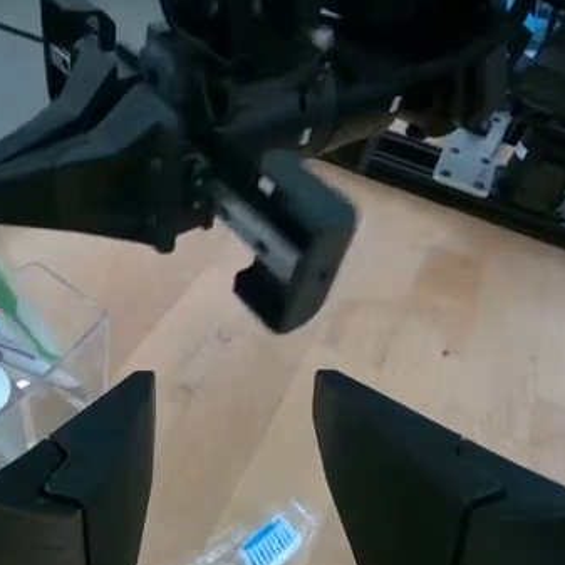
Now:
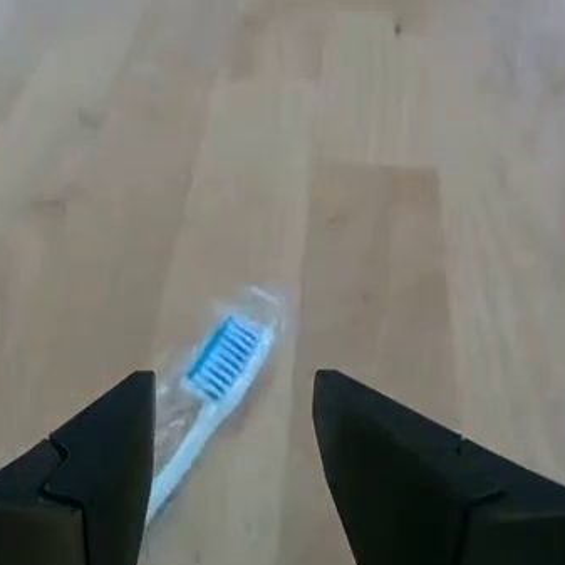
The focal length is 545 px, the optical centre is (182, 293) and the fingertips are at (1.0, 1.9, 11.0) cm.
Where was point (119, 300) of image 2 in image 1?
[212, 476]
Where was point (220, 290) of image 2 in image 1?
[277, 496]
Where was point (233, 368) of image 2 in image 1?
[273, 553]
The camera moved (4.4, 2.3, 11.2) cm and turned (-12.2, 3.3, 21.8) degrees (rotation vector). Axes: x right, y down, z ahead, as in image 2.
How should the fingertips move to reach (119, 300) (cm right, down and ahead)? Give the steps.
Same point in image 1: (212, 476)
Lens distortion: small
With the camera's turn undone = (212, 476) rotated by (12.2, -3.3, -21.8) degrees = (222, 339)
Shift in x = 222 - 119 = 103 px
Pixels from centre = 222 - 182 = 40 px
Depth = (focal length · move right - pixels from centre · move ahead) / shift = (545 · 4.4 - 40 · 11.2) / 103 = (2398 - 448) / 103 = 1950 / 103 = 18.9 cm
Right of the camera = (x - centre x) · depth / focal length = (119 - 182) · 18.9 / 545 = -2.2 cm
Down from the camera = (y - centre y) · depth / focal length = (300 - 293) · 18.9 / 545 = 0.2 cm
Offset = (right, down, depth) - fingertips = (-2.2, 0.2, 18.9) - (1.0, 1.9, 11.0) = (-3.2, -1.7, 7.9) cm
Would the fingertips close on that exact spot? no
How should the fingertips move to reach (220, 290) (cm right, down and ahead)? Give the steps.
Same point in image 1: (277, 496)
Lens distortion: small
With the camera's turn undone = (277, 496) rotated by (12.2, -3.3, -21.8) degrees = (285, 333)
Shift in x = 285 - 220 = 65 px
Pixels from centre = 285 - 182 = 103 px
Depth = (focal length · move right - pixels from centre · move ahead) / shift = (545 · 4.4 - 103 · 11.2) / 65 = (2398 - 1153.6) / 65 = 1244.4 / 65 = 19.1 cm
Right of the camera = (x - centre x) · depth / focal length = (220 - 182) · 19.1 / 545 = 1.3 cm
Down from the camera = (y - centre y) · depth / focal length = (290 - 293) · 19.1 / 545 = -0.1 cm
Offset = (right, down, depth) - fingertips = (1.3, -0.1, 19.1) - (1.0, 1.9, 11.0) = (0.3, -2.0, 8.1) cm
Would the fingertips close on that exact spot? no
